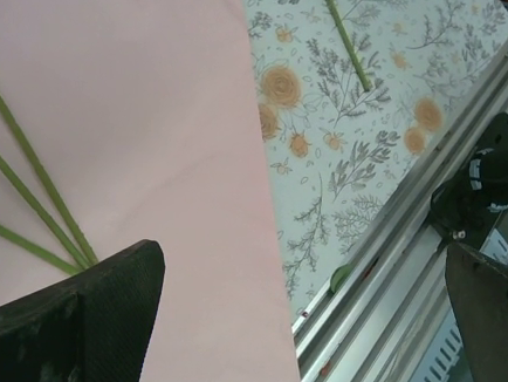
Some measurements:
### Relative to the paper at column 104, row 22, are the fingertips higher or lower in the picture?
Lower.

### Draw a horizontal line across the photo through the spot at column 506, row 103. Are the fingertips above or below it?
Below.

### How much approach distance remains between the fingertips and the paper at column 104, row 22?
234 mm.

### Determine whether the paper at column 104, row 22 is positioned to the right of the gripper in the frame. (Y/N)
N.

